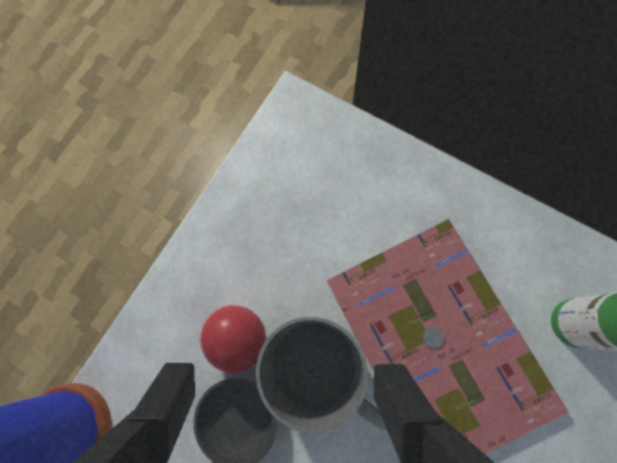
Which is more close to camera, point column 5, row 90 or the book at column 473, row 326? The book at column 473, row 326
Which is more close to camera, the coin at column 433, row 337 or point column 438, row 55? The coin at column 433, row 337
Which is more close to camera, point column 280, row 3 or the ball at column 233, row 338? The ball at column 233, row 338
Which is more close to camera, the bowl at column 234, row 423 or point column 598, row 211? The bowl at column 234, row 423
What is the depth value of the mug at column 314, row 376? Use mm. A rough figure will do. Approximately 465 mm
How far off is point column 176, row 418 from whoever took this picture? Use mm. A rough figure will do. Approximately 118 mm
Estimate the real-world distance between the bowl at column 234, row 423 and the book at column 473, row 326. Use mm. A rough figure will do. Approximately 263 mm
Compute the depth of point column 585, row 431 in camera coordinates. Use mm. A rough figure will do. Approximately 452 mm
